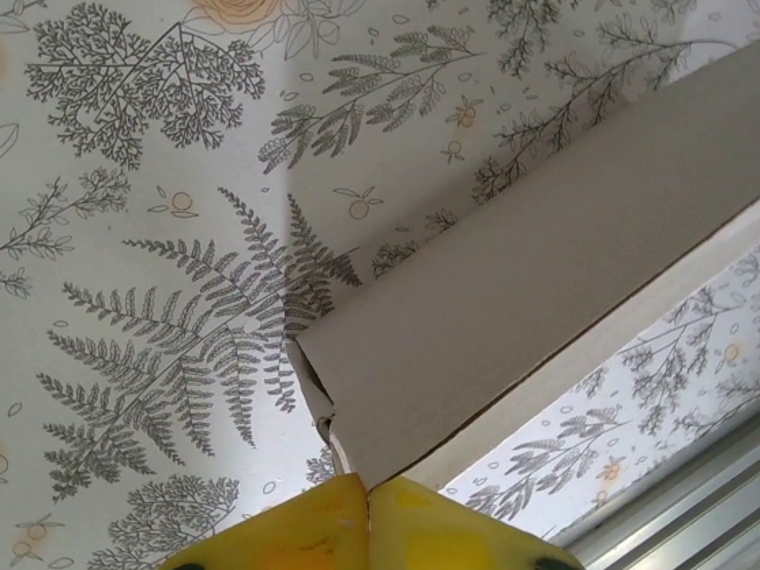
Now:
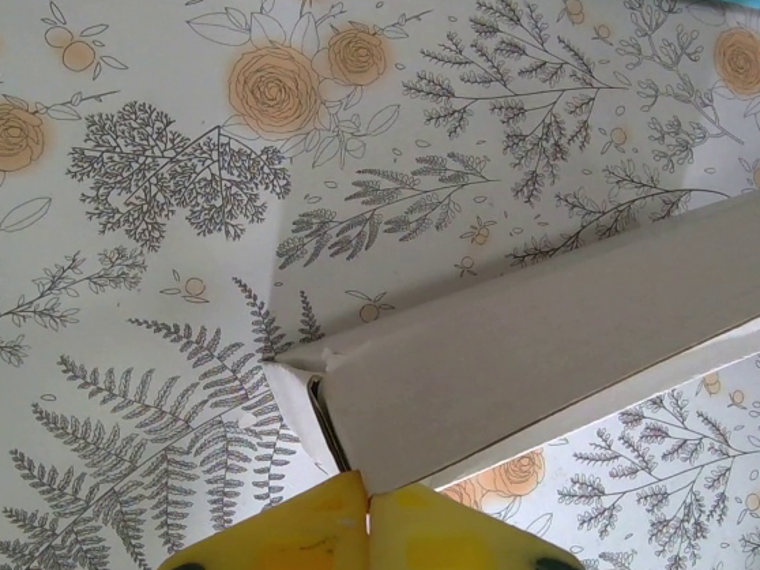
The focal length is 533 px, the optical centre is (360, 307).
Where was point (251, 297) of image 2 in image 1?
[239, 206]
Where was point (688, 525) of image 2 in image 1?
[669, 379]
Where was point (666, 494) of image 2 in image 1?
[650, 353]
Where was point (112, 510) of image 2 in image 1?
[140, 417]
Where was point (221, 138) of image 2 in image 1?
[183, 36]
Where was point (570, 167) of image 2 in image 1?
[560, 29]
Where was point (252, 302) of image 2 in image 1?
[241, 210]
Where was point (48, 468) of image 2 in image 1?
[75, 387]
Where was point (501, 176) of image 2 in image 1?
[487, 48]
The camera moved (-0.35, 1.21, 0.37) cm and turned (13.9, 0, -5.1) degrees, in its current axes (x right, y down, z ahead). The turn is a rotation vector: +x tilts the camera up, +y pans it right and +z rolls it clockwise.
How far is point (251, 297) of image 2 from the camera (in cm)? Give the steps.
Match in image 1: (239, 206)
Lens distortion: small
Corrected for the turn = (239, 206) rotated by (-13.9, 0, 5.1) degrees = (245, 326)
Parallax in y = 326 - 297 = 29 px
Pixels from centre = 326 - 307 = 19 px
Depth = (focal length * move down - pixels from centre * move ahead) / parallax = (533 * 1.21 - 19 * 0.37) / 29 = (644.93 - 7.03) / 29 = 637.9 / 29 = 22.0 cm
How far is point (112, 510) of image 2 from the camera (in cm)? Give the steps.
Match in image 1: (140, 417)
Lens distortion: small
Corrected for the turn = (140, 417) rotated by (-13.9, 0, 5.1) degrees = (107, 539)
Parallax in y = 539 - 510 = 29 px
Pixels from centre = 539 - 307 = 232 px
Depth = (focal length * move down - pixels from centre * move ahead) / parallax = (533 * 1.21 - 232 * 0.37) / 29 = (644.93 - 85.84) / 29 = 559.09 / 29 = 19.3 cm
